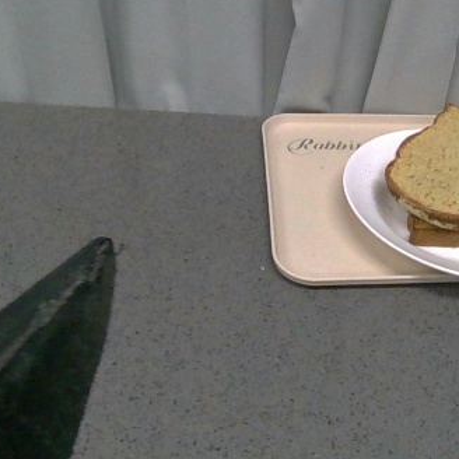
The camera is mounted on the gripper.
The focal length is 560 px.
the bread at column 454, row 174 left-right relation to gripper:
right
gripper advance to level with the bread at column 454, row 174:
35.0 centimeters
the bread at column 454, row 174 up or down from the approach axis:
down
